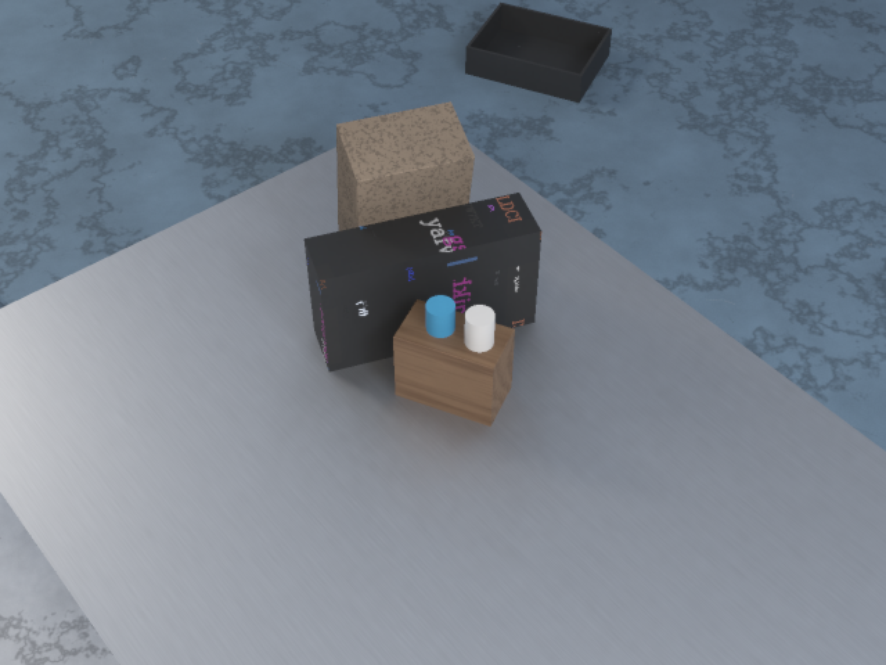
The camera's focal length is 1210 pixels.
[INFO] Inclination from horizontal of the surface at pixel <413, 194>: 79 deg
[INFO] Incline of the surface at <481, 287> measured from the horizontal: 90 deg
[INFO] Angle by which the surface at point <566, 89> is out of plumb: 0 deg
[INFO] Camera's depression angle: 46 deg
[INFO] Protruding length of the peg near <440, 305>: 2 centimetres
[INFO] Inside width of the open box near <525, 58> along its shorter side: 7 centimetres
